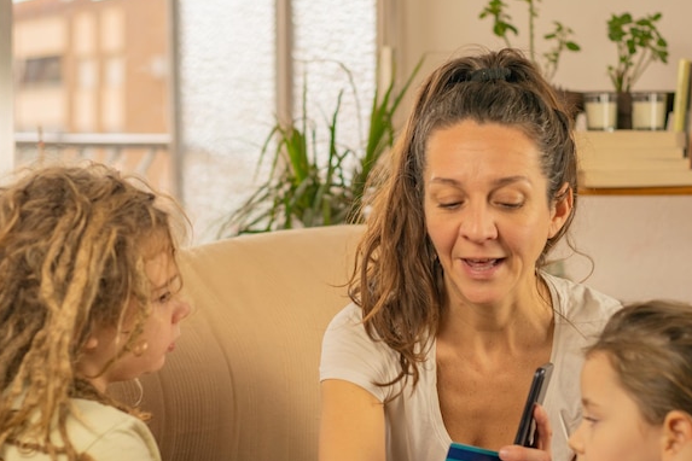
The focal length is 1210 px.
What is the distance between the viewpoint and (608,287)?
14.0 feet

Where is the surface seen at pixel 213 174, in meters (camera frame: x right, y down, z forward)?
(-0.45, -0.19, 4.13)

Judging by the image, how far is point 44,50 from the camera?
11.9ft

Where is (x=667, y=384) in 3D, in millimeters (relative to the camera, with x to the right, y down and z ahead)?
(346, 166, 1304)

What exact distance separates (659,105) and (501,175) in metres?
2.16

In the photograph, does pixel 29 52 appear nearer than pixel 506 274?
No

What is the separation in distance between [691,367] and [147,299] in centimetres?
64

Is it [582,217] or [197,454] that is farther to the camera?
[582,217]

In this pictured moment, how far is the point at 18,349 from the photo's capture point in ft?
4.64

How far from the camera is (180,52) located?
159 inches

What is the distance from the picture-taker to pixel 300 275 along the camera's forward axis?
87.9 inches

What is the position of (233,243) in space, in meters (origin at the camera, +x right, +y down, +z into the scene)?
(-0.21, 0.02, 2.22)

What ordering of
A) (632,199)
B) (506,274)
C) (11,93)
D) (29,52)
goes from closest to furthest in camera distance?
(506,274) < (11,93) < (29,52) < (632,199)

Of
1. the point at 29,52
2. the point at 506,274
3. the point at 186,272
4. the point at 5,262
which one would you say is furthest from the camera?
the point at 29,52

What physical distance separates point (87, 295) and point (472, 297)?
571 millimetres

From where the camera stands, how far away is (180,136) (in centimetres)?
407

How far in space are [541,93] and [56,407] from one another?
2.84 feet

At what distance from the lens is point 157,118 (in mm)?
4021

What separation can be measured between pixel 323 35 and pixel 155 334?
307 cm

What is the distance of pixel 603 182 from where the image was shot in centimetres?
371

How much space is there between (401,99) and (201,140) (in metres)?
0.69

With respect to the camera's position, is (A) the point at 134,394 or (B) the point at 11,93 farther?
(B) the point at 11,93

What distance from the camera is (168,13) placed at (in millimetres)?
3980
